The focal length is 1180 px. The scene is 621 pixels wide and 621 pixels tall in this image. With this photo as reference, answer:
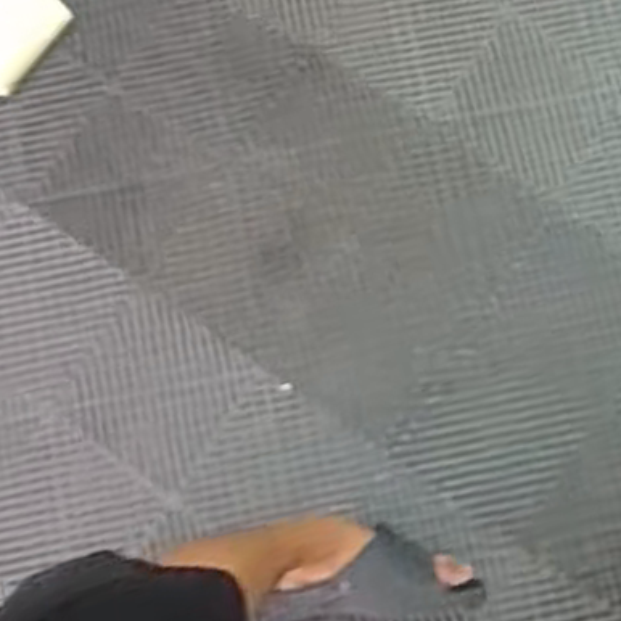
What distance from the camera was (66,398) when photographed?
1.56 metres

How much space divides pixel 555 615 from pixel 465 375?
303mm

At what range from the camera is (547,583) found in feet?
4.86

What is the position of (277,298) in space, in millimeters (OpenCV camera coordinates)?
(-42, -18, 1552)

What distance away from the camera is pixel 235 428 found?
5.061 ft

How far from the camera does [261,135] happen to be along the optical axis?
1.58 m

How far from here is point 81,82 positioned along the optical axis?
1613mm

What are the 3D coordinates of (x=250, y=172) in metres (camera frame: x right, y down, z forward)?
(-0.081, -0.186, 1.579)

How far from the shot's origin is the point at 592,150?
1548mm

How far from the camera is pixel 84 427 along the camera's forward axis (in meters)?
1.56

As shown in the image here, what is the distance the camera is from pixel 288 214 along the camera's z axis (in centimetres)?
156.6

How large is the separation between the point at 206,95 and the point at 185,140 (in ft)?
0.23

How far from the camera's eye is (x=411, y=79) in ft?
5.18

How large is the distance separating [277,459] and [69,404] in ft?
0.91

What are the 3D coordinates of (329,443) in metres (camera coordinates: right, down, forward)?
(0.025, 0.164, 1.527)

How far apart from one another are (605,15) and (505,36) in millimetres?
141
